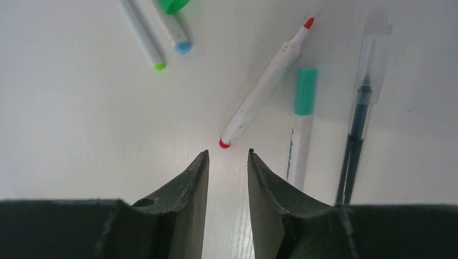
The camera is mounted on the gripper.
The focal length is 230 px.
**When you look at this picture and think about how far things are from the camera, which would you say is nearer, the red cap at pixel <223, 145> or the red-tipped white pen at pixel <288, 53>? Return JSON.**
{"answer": "red-tipped white pen"}

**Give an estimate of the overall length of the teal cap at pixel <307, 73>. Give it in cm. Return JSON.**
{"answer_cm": 3.1}

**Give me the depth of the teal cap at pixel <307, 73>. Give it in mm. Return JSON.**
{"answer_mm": 150}

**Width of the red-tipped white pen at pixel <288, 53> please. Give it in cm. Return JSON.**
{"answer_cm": 1.3}

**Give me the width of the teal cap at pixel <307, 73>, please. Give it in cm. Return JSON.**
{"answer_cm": 1.2}

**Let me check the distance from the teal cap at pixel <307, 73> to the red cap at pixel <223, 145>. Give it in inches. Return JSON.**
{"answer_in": 3.3}

